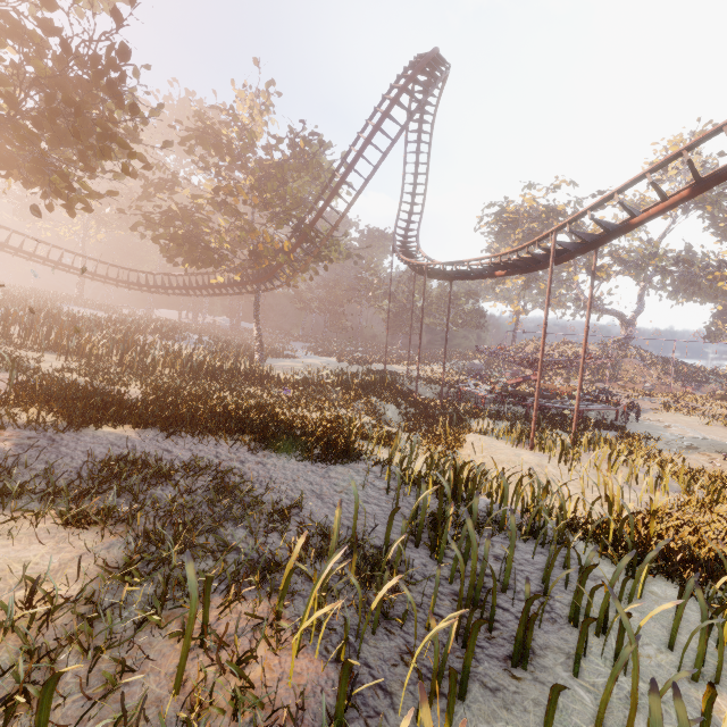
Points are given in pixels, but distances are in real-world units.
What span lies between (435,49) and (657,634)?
28812mm

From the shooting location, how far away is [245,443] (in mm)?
9219

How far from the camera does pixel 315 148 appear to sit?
28.2 metres

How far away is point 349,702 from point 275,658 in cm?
81

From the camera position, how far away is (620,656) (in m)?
3.05

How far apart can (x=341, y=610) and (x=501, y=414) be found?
23.4 m

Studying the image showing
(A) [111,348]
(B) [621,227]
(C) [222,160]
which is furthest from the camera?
(C) [222,160]

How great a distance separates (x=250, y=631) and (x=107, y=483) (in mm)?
3796

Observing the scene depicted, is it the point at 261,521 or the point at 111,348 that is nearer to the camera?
the point at 261,521

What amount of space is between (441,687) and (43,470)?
250 inches

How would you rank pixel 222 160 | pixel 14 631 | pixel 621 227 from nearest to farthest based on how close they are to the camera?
pixel 14 631 → pixel 621 227 → pixel 222 160

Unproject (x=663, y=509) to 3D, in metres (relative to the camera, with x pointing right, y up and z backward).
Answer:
(8.22, -3.99, -9.95)

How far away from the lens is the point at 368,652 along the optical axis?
137 inches

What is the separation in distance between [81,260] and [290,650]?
61436mm

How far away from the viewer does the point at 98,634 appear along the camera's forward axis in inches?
114

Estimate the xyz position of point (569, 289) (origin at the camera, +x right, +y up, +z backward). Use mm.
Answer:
(43957, 15863, -77500)

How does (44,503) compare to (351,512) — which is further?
(351,512)

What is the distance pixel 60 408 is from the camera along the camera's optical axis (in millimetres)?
8305

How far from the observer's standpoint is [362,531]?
582 centimetres

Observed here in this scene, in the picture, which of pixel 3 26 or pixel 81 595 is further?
pixel 3 26

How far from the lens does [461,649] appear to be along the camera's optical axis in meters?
3.72

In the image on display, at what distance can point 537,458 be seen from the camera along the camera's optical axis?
13641 mm

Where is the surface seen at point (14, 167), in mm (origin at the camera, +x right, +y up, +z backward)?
(-10420, 5845, -10844)
